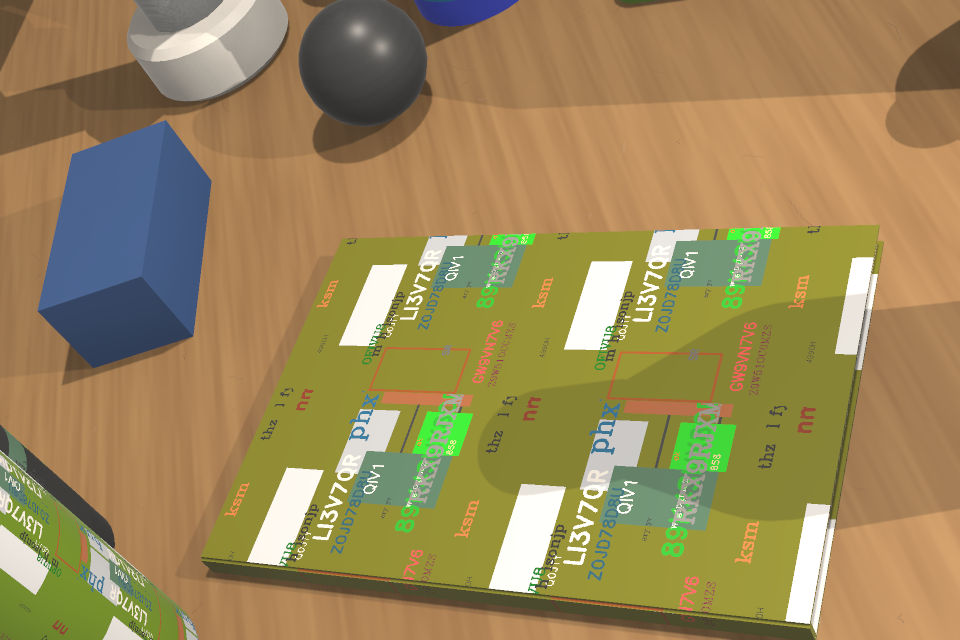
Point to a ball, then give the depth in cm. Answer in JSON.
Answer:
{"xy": [362, 61], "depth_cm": 57.9}

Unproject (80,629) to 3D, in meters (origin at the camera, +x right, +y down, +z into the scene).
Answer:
(-0.121, 0.093, 0.415)

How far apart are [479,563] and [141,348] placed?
21.3cm

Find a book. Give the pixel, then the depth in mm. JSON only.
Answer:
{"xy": [568, 424], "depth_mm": 463}

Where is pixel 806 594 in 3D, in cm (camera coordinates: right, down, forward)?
(9.3, 7.8, 39.3)

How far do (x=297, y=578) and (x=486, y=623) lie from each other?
7.5 cm

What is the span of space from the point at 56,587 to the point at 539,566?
0.146 m

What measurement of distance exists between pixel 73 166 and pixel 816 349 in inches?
13.83

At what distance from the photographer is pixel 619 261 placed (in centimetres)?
50.0

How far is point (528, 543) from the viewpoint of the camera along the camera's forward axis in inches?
17.30

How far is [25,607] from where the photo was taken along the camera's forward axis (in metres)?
0.397

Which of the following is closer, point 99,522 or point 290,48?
point 99,522

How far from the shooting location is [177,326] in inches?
22.63

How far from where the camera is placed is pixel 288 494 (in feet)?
1.612

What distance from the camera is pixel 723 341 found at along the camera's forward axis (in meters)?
0.460

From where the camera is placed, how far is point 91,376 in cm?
58.9

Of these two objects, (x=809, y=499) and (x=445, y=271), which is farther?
(x=445, y=271)

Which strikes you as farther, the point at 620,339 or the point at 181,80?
the point at 181,80

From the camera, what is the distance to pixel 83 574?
1.368 feet
